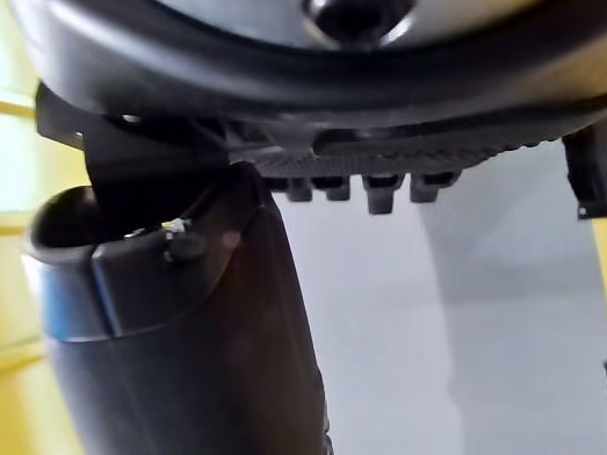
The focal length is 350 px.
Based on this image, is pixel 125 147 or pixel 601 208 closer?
pixel 125 147

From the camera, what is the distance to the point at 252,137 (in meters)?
0.08

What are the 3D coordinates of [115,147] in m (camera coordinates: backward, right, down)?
(-0.064, -0.033, -0.014)

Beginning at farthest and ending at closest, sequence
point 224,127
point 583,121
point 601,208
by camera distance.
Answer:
point 601,208 > point 224,127 > point 583,121

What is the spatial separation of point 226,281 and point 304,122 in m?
0.04

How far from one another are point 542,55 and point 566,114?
1.2 cm

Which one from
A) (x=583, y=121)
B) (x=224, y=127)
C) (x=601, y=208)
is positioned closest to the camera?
(x=583, y=121)

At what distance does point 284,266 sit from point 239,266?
0.064ft

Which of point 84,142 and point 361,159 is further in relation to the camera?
point 361,159

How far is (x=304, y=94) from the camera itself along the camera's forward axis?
64mm

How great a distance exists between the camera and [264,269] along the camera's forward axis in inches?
2.01

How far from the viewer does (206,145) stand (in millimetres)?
67

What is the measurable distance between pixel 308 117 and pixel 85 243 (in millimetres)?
44

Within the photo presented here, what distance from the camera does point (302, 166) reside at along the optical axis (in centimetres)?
9.3

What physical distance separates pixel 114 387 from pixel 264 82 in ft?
0.17

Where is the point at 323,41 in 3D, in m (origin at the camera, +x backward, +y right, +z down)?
(-0.061, 0.003, -0.032)

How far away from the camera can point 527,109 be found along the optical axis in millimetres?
60

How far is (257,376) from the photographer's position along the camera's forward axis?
0.07 meters

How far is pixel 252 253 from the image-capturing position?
4.8 centimetres

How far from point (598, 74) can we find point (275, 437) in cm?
9.4

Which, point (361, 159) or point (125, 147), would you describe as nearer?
point (125, 147)

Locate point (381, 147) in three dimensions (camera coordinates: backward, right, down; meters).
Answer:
(-0.083, 0.019, -0.019)

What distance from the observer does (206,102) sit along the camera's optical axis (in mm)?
66
